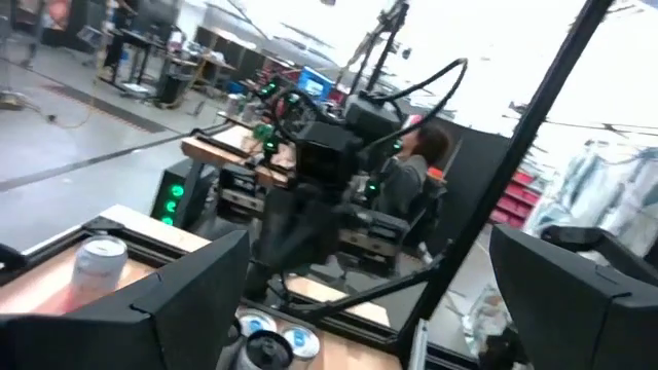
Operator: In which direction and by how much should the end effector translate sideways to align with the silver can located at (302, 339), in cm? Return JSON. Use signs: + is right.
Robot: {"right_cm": -4.7}
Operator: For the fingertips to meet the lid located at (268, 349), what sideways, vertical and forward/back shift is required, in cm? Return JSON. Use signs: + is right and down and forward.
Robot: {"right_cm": -7.7, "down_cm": 22.6, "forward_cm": 17.5}
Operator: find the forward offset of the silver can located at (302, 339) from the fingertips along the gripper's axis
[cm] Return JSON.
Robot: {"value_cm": 23.0}
